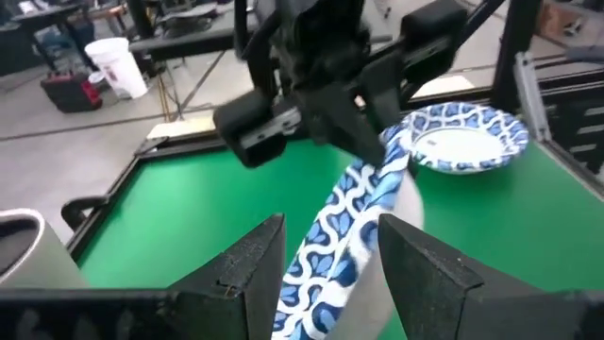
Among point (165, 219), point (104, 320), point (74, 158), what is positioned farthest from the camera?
point (74, 158)

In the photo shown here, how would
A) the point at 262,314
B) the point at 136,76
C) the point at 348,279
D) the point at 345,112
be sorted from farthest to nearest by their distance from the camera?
the point at 136,76 > the point at 345,112 > the point at 348,279 > the point at 262,314

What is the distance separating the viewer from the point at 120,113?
3249 millimetres

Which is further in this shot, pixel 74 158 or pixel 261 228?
pixel 74 158

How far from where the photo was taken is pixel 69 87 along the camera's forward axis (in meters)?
3.309

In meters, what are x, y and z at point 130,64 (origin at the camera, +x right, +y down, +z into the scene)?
(-1.961, -1.222, 3.420)

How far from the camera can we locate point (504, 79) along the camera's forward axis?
0.546 metres

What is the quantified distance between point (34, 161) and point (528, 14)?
11.595ft

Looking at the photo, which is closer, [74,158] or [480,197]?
[480,197]

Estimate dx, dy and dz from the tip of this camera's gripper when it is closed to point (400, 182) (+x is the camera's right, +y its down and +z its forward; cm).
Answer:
(3.9, -1.4, 4.8)

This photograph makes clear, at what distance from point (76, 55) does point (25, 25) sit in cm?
52.5

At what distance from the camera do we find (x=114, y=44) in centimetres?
327.2

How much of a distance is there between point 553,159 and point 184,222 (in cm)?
56.2

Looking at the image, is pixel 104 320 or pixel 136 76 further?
pixel 136 76

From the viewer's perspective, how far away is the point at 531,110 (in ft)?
1.633

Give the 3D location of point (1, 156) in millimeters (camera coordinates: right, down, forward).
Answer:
(-2869, -159, 2869)

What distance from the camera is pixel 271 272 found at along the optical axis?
80 millimetres

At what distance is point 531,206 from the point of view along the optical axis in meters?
0.387

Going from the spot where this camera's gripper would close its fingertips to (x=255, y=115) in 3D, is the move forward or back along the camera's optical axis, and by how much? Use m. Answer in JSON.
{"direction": "forward", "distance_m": 0.089}

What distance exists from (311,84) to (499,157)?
32.9 cm

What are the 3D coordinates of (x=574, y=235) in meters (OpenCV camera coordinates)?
(0.307, 0.071, 0.345)

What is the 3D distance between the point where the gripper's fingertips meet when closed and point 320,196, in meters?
0.358

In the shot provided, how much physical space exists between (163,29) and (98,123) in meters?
2.735

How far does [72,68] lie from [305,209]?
4.314 m

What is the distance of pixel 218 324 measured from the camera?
46 mm

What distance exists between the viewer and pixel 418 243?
80 millimetres

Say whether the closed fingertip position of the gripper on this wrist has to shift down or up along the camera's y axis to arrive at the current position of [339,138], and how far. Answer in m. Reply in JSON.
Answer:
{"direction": "up", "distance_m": 0.044}
